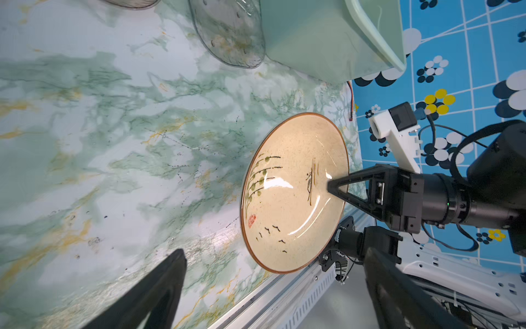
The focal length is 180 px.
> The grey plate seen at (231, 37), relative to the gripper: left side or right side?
Looks like left.
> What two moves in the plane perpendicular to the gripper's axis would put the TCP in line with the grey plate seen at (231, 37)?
Move 0.074 m to the left and 0.115 m up.
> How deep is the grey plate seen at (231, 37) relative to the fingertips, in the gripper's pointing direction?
Estimated 0.327 m.
